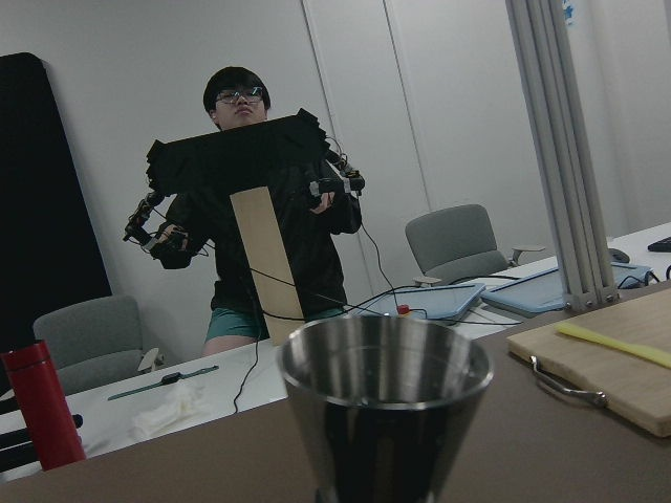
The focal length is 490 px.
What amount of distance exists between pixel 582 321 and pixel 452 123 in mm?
2231

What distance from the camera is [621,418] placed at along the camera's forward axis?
1.362 feet

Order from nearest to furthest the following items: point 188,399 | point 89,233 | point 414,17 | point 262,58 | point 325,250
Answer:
point 188,399, point 325,250, point 89,233, point 262,58, point 414,17

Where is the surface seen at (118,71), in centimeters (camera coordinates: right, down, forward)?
(-100.2, -84.3, 224.5)

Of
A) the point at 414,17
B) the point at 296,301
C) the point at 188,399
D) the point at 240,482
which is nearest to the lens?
the point at 240,482

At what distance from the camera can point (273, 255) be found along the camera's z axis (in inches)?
46.36

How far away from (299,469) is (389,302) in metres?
0.858

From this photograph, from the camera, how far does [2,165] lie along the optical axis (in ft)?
6.850

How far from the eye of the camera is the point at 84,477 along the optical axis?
53.4 centimetres

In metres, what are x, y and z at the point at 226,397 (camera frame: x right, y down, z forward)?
(-0.215, 0.283, 0.960)

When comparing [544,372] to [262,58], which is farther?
[262,58]

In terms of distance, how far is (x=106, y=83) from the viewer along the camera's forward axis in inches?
88.11

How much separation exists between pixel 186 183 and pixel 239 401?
521mm

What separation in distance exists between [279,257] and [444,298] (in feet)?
1.388

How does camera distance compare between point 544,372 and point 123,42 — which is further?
point 123,42

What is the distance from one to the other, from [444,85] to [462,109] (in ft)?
0.550

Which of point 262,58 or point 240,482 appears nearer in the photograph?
point 240,482

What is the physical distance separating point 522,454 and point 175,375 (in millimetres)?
919

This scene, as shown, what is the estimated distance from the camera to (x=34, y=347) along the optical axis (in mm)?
748

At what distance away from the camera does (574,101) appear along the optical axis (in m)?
0.621

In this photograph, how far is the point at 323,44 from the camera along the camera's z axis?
2474 mm

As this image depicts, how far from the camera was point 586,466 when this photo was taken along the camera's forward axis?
371 millimetres

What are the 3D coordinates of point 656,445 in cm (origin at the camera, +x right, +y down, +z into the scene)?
(24.7, 14.8, 37.3)
